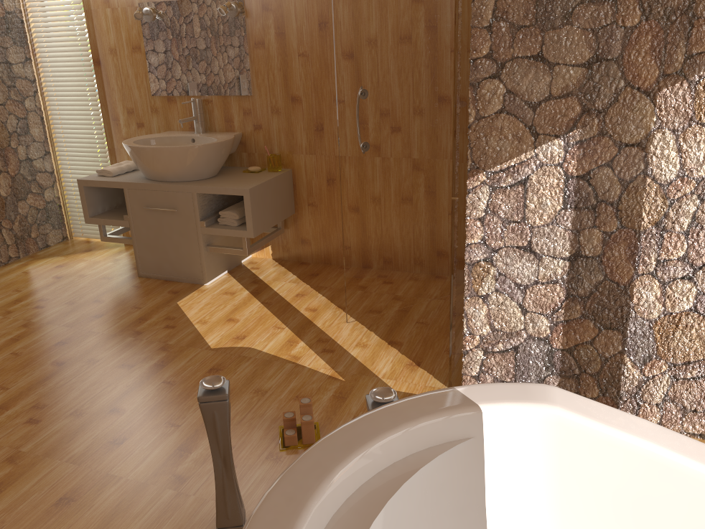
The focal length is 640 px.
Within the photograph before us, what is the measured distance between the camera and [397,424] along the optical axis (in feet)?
3.49

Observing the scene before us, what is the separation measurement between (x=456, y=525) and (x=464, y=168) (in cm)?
121

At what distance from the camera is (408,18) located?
8.81ft

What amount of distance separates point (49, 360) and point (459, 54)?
7.04 ft

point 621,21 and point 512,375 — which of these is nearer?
point 621,21

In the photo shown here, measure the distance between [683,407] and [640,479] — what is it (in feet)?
3.77

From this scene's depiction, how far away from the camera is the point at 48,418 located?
7.76 feet

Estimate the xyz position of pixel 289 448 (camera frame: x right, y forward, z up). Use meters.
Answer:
(-0.21, 2.13, -0.62)

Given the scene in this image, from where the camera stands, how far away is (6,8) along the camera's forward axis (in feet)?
12.6

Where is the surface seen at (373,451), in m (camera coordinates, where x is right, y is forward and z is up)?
(0.03, 1.02, -0.30)

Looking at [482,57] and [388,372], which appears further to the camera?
[388,372]

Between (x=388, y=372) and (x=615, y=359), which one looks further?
(x=388, y=372)

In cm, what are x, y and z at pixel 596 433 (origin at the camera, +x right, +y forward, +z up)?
(41, 108, -29)

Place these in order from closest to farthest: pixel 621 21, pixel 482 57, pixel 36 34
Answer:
pixel 621 21, pixel 482 57, pixel 36 34

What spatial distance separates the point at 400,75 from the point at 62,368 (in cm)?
192

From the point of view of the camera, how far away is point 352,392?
245 cm

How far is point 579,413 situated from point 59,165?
4.14 meters

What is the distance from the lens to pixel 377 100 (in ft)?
8.93

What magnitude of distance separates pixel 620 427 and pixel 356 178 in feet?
6.14

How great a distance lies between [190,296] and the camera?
11.2 feet

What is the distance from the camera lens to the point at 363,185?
9.22ft

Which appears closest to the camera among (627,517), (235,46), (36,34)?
(627,517)

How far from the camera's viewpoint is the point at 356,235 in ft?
9.41
